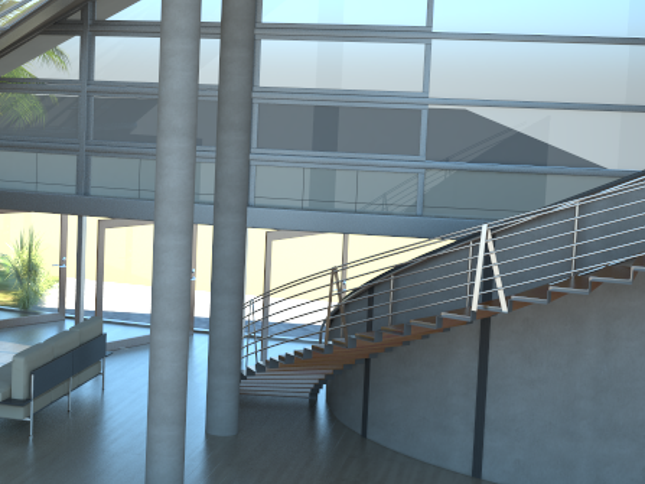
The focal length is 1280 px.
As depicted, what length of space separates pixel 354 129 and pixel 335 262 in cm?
241

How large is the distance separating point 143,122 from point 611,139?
21.4 feet

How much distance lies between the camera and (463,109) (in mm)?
17898

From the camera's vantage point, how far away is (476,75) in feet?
58.5

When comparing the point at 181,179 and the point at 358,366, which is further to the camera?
the point at 358,366

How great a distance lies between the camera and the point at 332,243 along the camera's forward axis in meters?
19.4

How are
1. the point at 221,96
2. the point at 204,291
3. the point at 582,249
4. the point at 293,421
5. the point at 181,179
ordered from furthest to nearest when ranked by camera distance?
the point at 204,291
the point at 293,421
the point at 221,96
the point at 582,249
the point at 181,179

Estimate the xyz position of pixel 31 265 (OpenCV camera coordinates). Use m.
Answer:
(-4.70, 0.38, 20.34)

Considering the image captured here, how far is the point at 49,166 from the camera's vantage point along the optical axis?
748 inches

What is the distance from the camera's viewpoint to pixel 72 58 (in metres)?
18.7

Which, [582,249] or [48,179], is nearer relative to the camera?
[582,249]

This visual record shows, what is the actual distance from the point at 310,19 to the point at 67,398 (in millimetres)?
6270

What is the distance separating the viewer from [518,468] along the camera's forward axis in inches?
526

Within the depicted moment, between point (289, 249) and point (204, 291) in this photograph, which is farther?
point (204, 291)

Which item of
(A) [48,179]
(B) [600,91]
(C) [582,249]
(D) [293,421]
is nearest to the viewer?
(C) [582,249]

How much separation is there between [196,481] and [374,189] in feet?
21.1

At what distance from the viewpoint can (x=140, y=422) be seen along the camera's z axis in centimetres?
1493

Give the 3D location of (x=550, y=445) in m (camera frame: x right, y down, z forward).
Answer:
(2.25, 2.02, 13.19)

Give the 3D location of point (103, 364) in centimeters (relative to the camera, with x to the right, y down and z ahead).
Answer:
(-283, 159, 1642)

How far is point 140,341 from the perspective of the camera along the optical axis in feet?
63.4

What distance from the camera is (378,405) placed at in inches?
578

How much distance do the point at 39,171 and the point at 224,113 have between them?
5823 mm

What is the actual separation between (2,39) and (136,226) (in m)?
3.39
